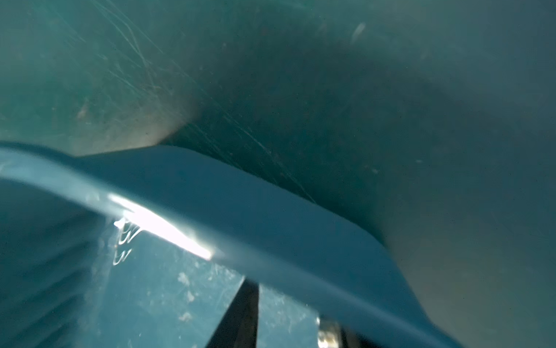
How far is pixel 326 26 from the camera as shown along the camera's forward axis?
94mm

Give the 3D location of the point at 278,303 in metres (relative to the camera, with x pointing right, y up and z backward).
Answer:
(0.000, -0.057, -0.122)

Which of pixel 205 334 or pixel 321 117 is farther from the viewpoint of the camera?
pixel 205 334

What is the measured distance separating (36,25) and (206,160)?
0.099 m

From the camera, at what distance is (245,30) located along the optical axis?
99 mm

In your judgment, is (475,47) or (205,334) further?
(205,334)

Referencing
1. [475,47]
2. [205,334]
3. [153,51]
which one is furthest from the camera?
[205,334]

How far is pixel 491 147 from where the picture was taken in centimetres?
9.3

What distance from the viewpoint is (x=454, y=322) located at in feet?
0.367

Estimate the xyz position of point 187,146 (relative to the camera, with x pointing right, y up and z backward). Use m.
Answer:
(-0.041, 0.012, -0.114)

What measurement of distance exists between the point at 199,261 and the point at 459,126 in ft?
0.419

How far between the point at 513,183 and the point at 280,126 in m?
0.097

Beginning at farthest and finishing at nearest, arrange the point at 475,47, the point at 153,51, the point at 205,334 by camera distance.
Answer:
the point at 205,334
the point at 153,51
the point at 475,47

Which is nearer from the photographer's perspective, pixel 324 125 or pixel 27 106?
pixel 324 125

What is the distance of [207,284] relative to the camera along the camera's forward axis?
0.127 meters

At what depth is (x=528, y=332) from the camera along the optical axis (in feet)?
0.352

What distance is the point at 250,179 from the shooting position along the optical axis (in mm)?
107

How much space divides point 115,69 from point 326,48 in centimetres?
9.4

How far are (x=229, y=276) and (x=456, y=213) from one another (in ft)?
0.345

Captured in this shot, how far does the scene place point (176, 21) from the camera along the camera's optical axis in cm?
10.3

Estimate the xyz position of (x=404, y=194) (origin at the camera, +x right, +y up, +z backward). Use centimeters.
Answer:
(5.4, -0.8, -10.3)

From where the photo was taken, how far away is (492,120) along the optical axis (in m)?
0.091
